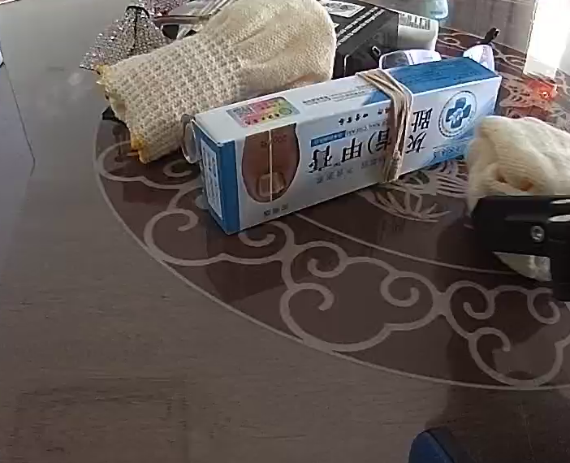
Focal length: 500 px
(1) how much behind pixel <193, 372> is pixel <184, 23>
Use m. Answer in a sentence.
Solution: That's about 0.124 m.
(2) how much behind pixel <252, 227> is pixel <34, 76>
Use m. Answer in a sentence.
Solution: That's about 0.115 m.
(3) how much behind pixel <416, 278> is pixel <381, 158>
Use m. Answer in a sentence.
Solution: That's about 0.032 m.
